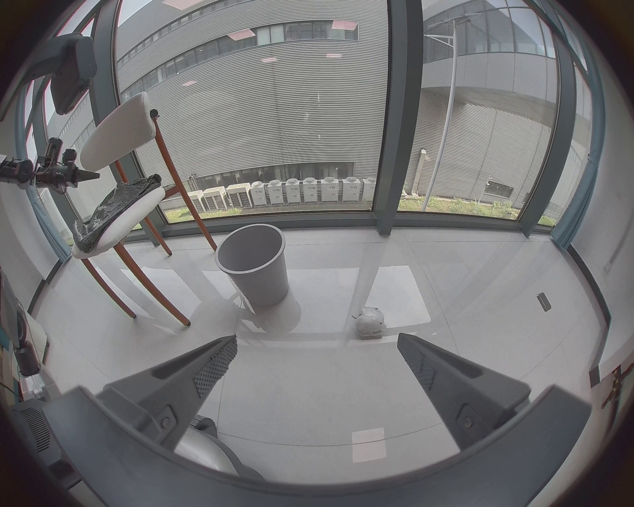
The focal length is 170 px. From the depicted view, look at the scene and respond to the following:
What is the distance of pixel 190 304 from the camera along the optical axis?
1.386ft

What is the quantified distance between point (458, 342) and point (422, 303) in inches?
5.71

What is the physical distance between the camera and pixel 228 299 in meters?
0.442

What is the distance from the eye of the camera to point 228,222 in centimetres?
68.0

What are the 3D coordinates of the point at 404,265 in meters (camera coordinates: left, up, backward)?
(-0.291, -0.037, -0.526)

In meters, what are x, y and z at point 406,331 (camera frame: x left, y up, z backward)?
(-0.222, -0.189, -0.371)

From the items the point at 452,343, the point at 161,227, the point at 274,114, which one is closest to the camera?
the point at 452,343

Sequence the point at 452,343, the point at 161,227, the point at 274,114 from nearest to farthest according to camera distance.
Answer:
the point at 452,343 < the point at 274,114 < the point at 161,227

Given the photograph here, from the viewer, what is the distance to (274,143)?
20.67 inches

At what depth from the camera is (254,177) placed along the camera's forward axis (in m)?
0.631

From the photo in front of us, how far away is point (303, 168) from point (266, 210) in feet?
0.762

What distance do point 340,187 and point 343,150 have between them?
14.4 centimetres

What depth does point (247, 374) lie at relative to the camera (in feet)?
1.010

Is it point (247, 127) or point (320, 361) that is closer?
point (320, 361)

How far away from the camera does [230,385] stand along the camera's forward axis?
0.287 m

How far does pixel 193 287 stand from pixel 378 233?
0.679 metres

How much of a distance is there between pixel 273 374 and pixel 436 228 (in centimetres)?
81.7

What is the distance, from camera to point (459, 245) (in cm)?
59.3

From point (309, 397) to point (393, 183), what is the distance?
0.611 m

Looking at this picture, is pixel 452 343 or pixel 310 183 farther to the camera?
pixel 310 183

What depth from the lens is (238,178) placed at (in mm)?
630

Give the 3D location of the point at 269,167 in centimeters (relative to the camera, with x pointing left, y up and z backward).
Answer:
(17.5, 32.7, -59.3)

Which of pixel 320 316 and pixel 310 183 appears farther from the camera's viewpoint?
pixel 310 183
